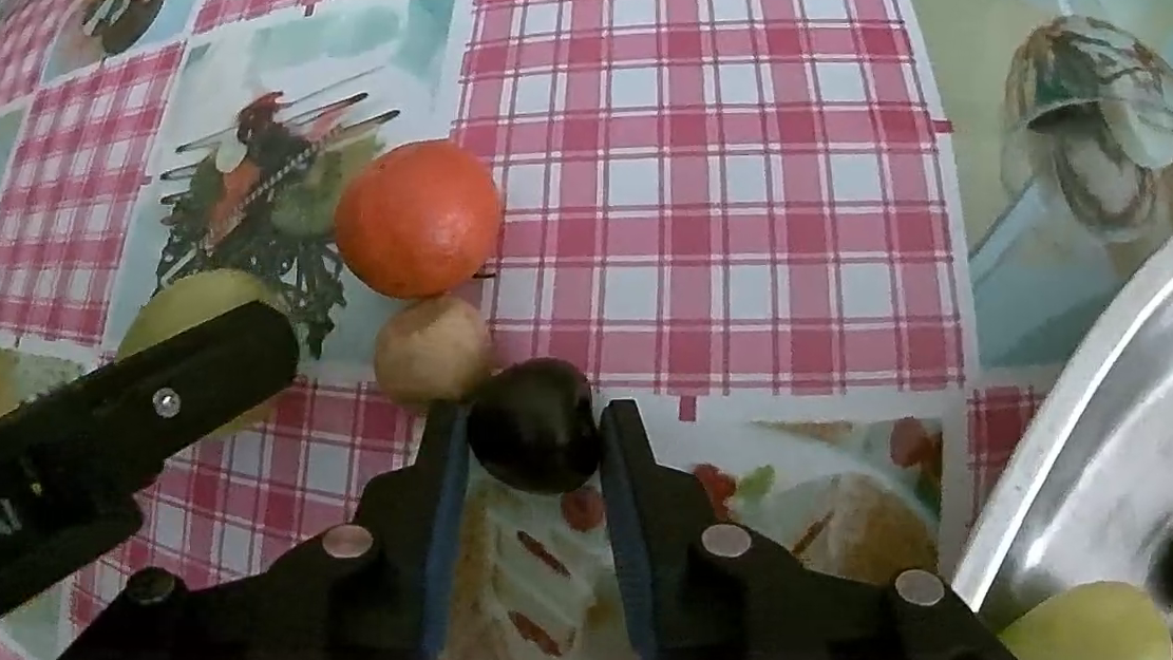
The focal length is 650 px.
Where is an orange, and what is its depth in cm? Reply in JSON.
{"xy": [417, 221], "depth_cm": 12.9}
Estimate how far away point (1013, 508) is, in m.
0.076
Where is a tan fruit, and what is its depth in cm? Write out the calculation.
Location: (431, 346)
Opposite edges: (373, 367), (489, 337)
Size in pixels = sqrt((489 - 373)^2 + (367 - 337)^2) = 120 px
True size: about 2.5 cm
Depth = focal length * true size / size in pixels = 650 * 2.5 / 120 = 13.5 cm
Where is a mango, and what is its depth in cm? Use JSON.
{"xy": [191, 304], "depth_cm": 13.1}
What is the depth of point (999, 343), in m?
0.112
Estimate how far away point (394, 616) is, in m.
0.069
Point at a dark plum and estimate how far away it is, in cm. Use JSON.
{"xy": [534, 438], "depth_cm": 11.4}
